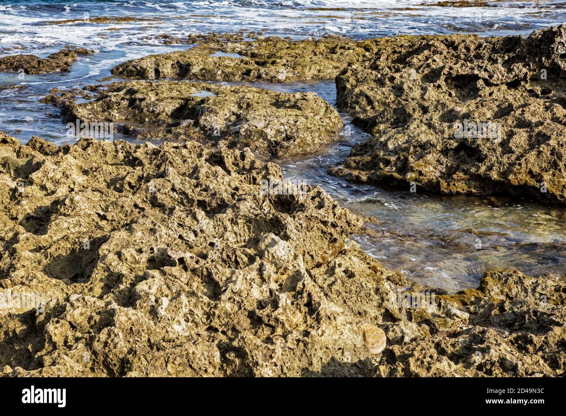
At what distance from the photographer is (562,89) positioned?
12.8 meters

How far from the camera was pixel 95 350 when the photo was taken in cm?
381

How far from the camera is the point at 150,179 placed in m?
7.37

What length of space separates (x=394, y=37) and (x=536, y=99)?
17.2m

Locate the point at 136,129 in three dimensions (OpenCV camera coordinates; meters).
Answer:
(-3.49, -1.86, 13.13)

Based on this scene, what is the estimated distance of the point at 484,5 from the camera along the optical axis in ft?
153

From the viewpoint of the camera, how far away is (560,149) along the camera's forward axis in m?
9.23

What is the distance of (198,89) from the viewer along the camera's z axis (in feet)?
51.6

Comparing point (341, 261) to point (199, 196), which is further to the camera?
point (199, 196)

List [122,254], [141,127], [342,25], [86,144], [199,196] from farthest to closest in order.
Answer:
[342,25]
[141,127]
[86,144]
[199,196]
[122,254]

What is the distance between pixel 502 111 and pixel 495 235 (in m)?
3.85

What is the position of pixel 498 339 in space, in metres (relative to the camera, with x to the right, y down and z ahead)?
(1.57, 0.96, 4.01)

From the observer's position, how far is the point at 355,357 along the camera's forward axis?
4070mm

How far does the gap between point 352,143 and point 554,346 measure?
8.95 meters

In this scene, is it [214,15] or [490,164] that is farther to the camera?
[214,15]

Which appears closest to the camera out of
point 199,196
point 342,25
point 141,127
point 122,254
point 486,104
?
point 122,254

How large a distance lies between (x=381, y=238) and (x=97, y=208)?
388 cm

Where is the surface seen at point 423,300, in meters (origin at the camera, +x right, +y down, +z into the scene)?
(1.43, 0.93, 5.58)

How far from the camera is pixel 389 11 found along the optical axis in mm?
43219

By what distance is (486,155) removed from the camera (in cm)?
962

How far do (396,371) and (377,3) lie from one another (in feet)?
166

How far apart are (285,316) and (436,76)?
10.9 m

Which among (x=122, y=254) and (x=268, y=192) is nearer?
(x=122, y=254)
